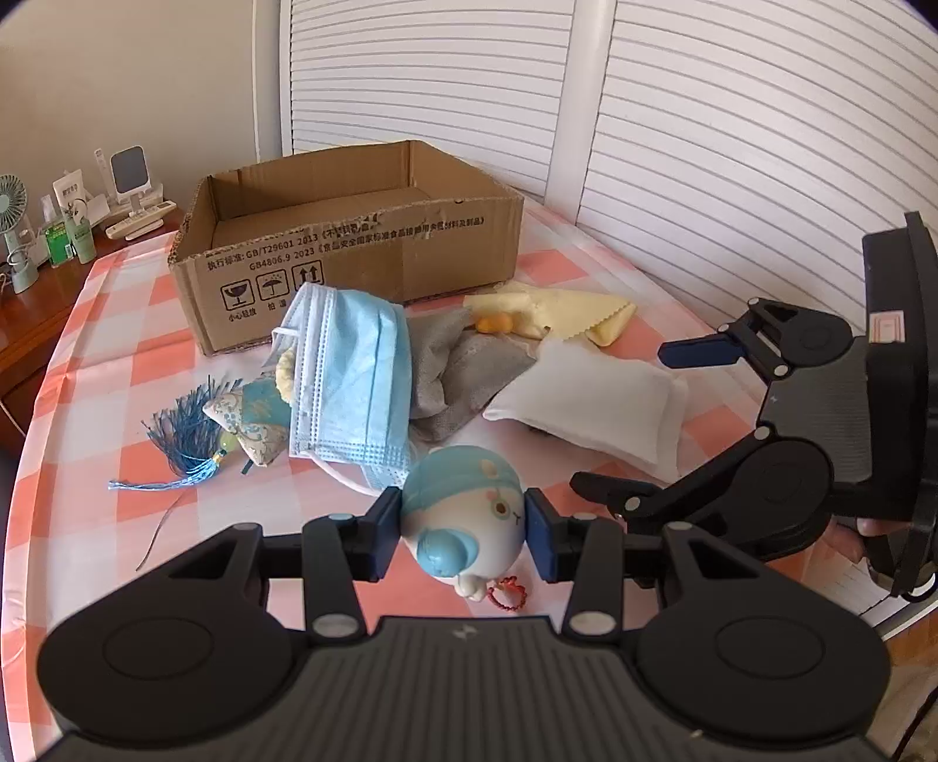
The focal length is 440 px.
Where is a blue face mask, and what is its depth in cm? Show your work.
Position in the image: (352, 387)
Opposite edges: (340, 463), (342, 289)
Apparent size = √((342 - 340)² + (463 - 289)²) = 174 px
True size ≈ 8.4 cm
Distance from the camera = focal length · true size / apparent size = 440 · 8.4 / 174 = 21.2 cm
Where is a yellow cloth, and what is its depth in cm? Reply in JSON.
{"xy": [563, 313], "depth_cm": 28.3}
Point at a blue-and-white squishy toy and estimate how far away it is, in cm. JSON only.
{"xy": [463, 516], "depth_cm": 12.5}
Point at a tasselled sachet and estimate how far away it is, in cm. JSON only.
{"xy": [246, 422], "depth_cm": 20.0}
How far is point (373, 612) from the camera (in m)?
0.165
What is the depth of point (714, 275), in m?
0.429
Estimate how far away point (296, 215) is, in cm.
42.0
